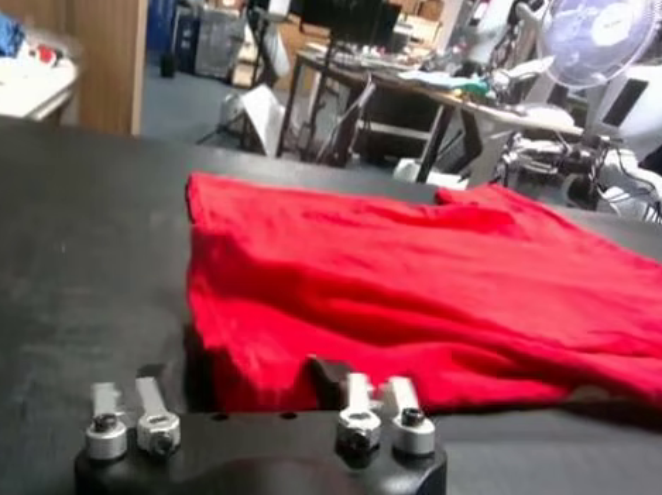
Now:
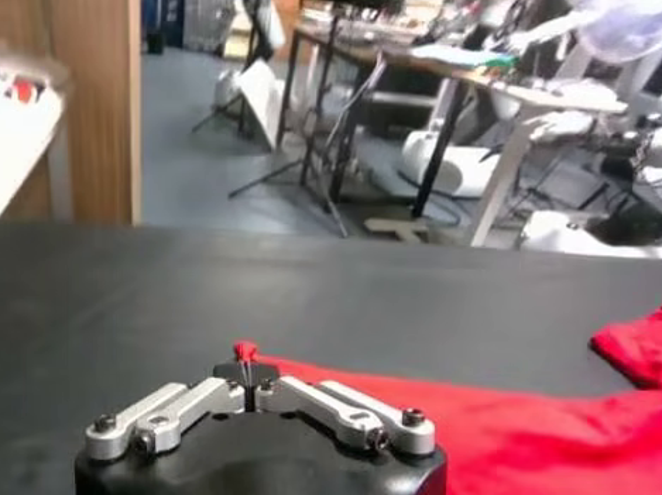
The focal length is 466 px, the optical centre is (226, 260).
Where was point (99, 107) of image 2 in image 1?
[108, 80]
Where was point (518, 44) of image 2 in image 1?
[500, 79]
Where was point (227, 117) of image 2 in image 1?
[230, 135]
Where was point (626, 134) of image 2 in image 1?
[582, 153]
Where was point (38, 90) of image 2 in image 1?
[57, 57]
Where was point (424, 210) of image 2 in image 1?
hidden
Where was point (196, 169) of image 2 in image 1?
hidden
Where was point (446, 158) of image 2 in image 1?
[432, 182]
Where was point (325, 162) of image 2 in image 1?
hidden
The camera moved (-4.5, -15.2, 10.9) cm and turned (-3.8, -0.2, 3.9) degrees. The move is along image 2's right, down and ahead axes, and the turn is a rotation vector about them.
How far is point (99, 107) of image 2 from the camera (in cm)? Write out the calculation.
In image 1: (108, 80)
Lens distortion: small
With the camera's turn undone = (108, 80) rotated by (3.8, 0.2, -3.9) degrees = (93, 52)
Shift in y = 52 - 107 = -55 px
Pixels from centre = 52 - 260 = -208 px
Depth = (focal length * move down - pixels from centre * move ahead) / shift = (466 * (-15.2) - (-208) * 10.9) / (-55) = (-7083.2 - (-2267.2)) / (-55) = -4816 / (-55) = 87.6 cm
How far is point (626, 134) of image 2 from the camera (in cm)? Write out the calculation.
In image 1: (582, 153)
Lens distortion: small
With the camera's turn undone = (582, 153) rotated by (3.8, 0.2, -3.9) degrees = (582, 95)
Shift in x = 582 - 626 = -44 px
Pixels from centre = 582 - 226 = 356 px
Depth = (focal length * move right - pixels from centre * move ahead) / shift = (466 * (-4.5) - 356 * 10.9) / (-44) = (-2097 - 3880.4) / (-44) = -5977.4 / (-44) = 135.8 cm
